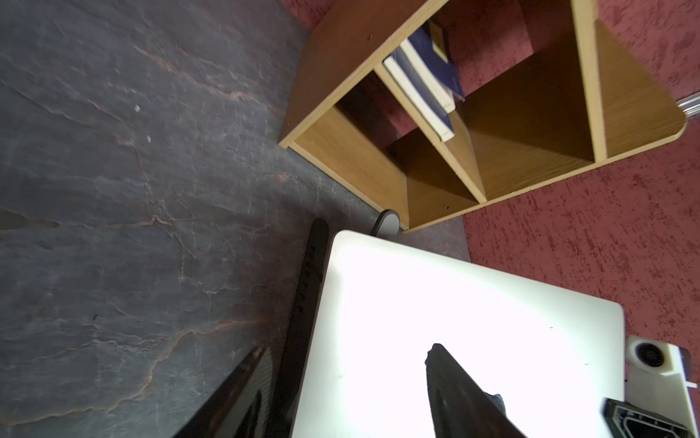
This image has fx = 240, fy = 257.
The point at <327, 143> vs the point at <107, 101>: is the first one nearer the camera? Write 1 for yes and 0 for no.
0
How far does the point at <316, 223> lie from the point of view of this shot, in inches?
13.8 in
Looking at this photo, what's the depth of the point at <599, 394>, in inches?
8.7 in
